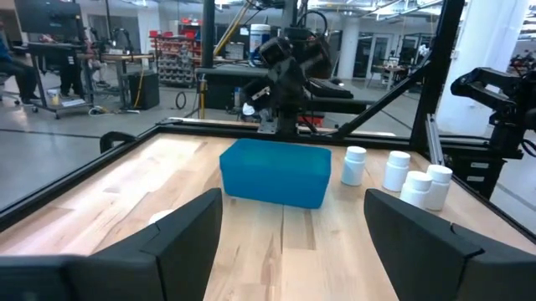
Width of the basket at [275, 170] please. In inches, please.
7.3 in
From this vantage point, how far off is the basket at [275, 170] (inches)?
17.7 in
